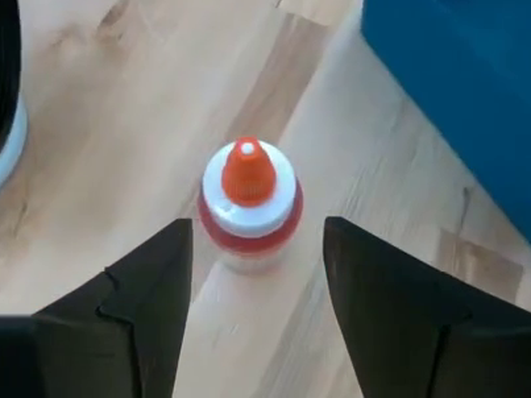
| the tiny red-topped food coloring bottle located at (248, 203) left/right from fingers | 3 mm left |
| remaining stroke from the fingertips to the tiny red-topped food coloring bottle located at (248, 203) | 11 mm |
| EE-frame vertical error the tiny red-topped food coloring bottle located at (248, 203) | 5 mm up |
